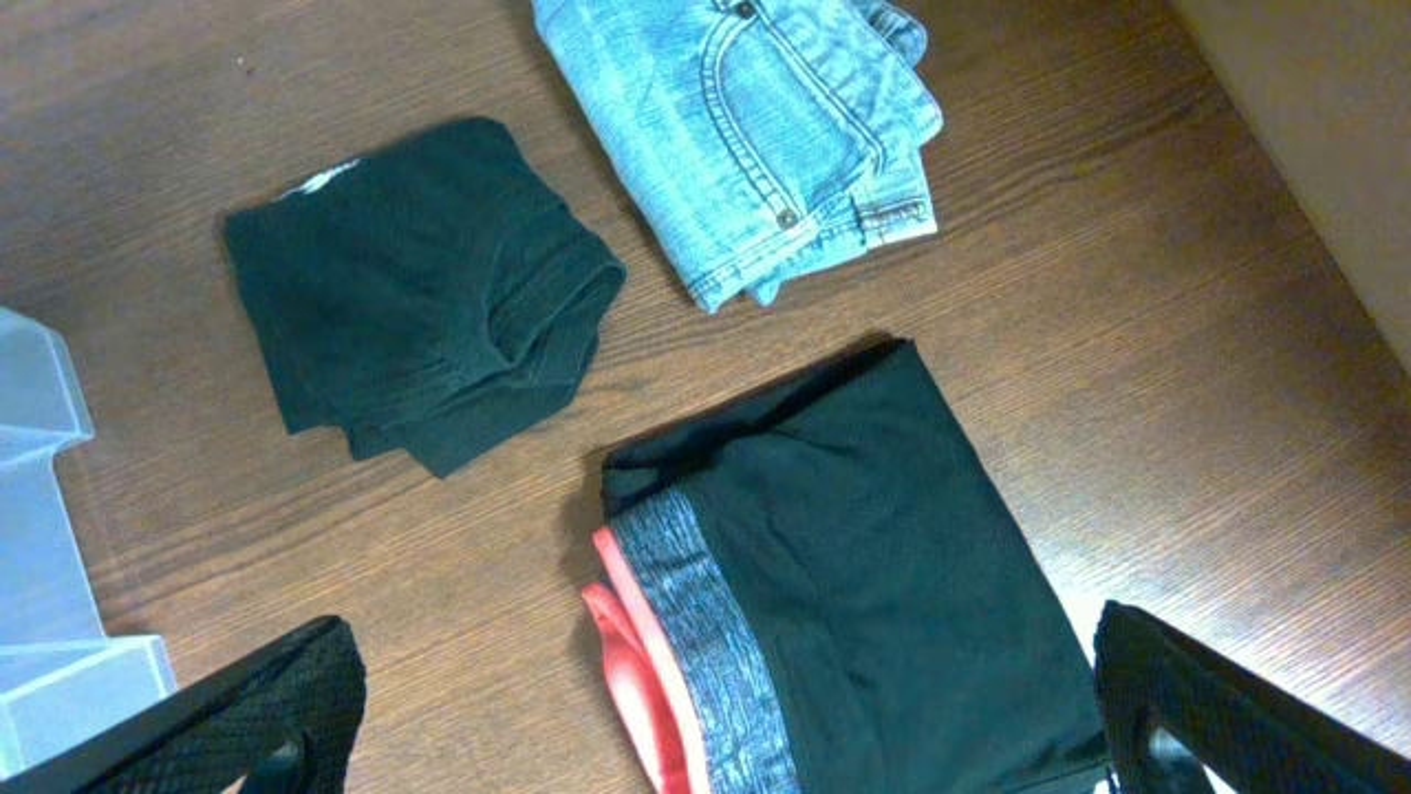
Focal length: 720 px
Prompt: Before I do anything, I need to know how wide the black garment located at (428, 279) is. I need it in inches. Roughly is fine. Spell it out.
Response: six inches

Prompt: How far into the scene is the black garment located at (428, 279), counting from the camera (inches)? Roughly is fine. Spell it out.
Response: thirteen inches

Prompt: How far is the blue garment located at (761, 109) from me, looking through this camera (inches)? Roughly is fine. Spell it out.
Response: fourteen inches

